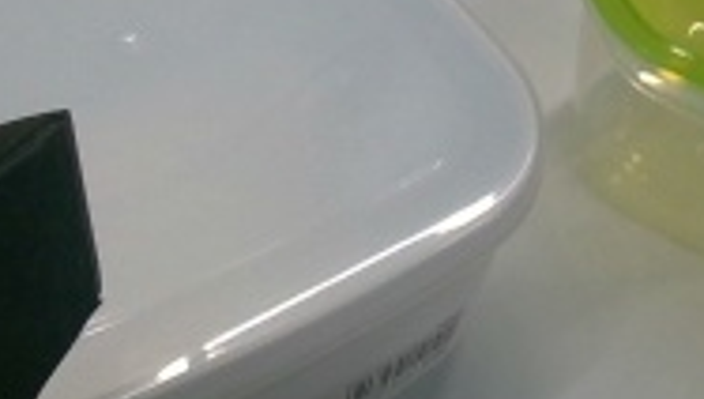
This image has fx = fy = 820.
> Which one is more distant from the lens: pixel 348,303 or pixel 675,77?
pixel 675,77
> pixel 239,276 vs pixel 487,84, which is further away
pixel 487,84
> Pixel 483,171 — depth?
5.1 in
> What depth would a depth sensor at the camera report for pixel 419,201?
4.9 in
> If I'm looking through this camera, how far away is pixel 325,197?
5.0 in
> how far is it pixel 325,197 to pixel 483,171
1.0 in
